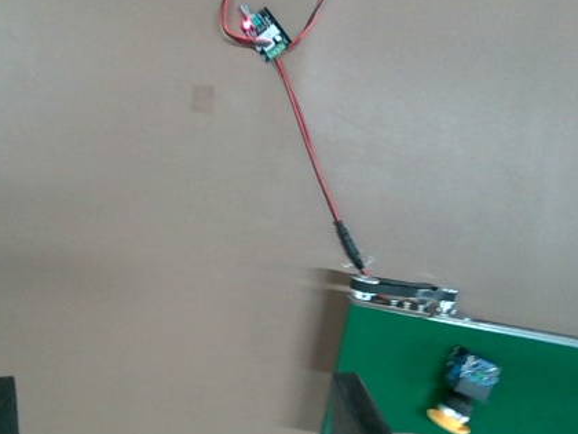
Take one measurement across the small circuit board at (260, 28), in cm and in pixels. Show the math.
True size ≈ 6.4 cm
Edge pixels: (244, 6), (280, 53)
Size in pixels = √((280 - 244)² + (53 - 6)²) = 59 px
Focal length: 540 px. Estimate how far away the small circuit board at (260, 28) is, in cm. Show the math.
Distance = focal length × true size / size in pixels = 540 × 6.4 / 59 = 58.6 cm
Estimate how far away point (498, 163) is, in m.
0.591
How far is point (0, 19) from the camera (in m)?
0.571
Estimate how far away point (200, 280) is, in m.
0.597
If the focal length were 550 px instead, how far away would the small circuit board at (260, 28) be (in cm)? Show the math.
Distance = focal length × true size / size in pixels = 550 × 6.4 / 59 = 59.7 cm
